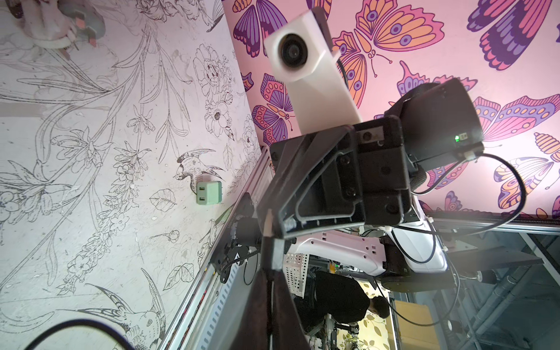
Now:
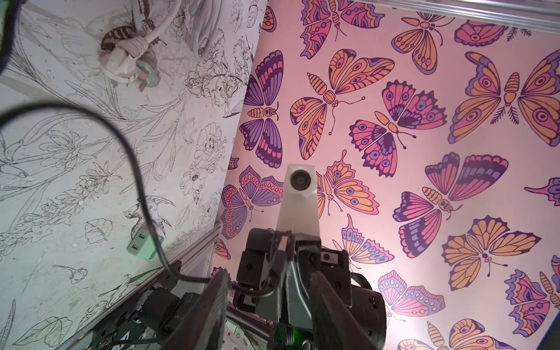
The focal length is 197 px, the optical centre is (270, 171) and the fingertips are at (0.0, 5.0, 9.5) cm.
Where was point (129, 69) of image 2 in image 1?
[58, 23]
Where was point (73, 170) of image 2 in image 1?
[104, 163]
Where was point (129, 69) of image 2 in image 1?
[59, 24]
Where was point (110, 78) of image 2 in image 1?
[51, 48]
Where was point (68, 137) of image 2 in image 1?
[73, 137]
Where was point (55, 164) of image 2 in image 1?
[84, 166]
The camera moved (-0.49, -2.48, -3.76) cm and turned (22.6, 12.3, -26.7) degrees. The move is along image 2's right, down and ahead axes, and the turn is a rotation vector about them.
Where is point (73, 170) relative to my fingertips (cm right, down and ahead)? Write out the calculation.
Match in image 1: (104, 163)
Lens distortion: small
Corrected for the turn = (104, 163) rotated by (-22.6, -12.3, 26.7) degrees = (29, 144)
Parallax in x = 29 - 73 = -44 px
Pixels from centre = 29 - 270 = -241 px
Depth = (focal length × move right - pixels from centre × move ahead) / parallax = (197 × (-0.49) - (-241) × (-3.76)) / (-44) = (-96.53 - 906.16) / (-44) = -1002.69 / (-44) = 22.8 cm
Right of the camera = (x - centre x) × depth / focal length = (73 - 270) × 22.8 / 197 = -22.8 cm
Down from the camera = (y - centre y) × depth / focal length = (170 - 171) × 22.8 / 197 = -0.1 cm
Offset = (right, down, depth) - fingertips = (-22.8, -0.1, 22.8) - (0.0, 5.0, 9.5) = (-22.8, -5.1, 13.3) cm
Would closing now pinch that exact spot? no
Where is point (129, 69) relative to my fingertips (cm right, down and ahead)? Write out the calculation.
Match in image 1: (59, 24)
Lens distortion: small, but non-square pixels can throw off triangulation
Depth by eye ≈ 22.1 cm
Right of the camera ≈ -15.9 cm
Down from the camera ≈ -10.7 cm
Offset = (right, down, depth) - fingertips = (-15.9, -10.7, 22.1) - (0.0, 5.0, 9.5) = (-15.9, -15.7, 12.6) cm
Would closing now pinch that exact spot? no
